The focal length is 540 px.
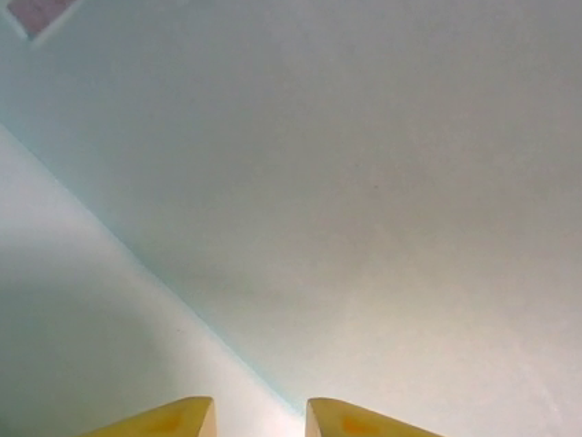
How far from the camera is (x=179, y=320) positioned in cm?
10.4

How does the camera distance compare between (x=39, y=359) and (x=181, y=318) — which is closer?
(x=39, y=359)

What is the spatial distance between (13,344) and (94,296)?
0.016m

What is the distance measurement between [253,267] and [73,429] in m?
0.041

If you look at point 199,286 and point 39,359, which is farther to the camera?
point 199,286

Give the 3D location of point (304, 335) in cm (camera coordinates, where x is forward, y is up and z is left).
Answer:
(11.1, -2.4, -0.3)

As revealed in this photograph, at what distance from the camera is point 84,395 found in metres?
0.086

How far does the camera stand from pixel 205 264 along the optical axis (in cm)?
10.1

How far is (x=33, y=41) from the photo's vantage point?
77mm

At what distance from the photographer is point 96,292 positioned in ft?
0.300

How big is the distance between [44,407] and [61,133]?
44 mm

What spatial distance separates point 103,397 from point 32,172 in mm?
40

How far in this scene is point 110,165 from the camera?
8.9 centimetres

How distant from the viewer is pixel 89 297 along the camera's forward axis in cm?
9.0

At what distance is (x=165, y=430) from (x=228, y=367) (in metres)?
0.037

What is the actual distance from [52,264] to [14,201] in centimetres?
1.2

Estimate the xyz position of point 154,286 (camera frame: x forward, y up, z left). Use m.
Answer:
(0.102, -0.013, 0.026)

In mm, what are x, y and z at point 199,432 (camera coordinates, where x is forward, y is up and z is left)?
(75, -31, 13)

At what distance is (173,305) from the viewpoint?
0.342ft

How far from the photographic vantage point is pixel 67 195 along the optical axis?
0.091 metres
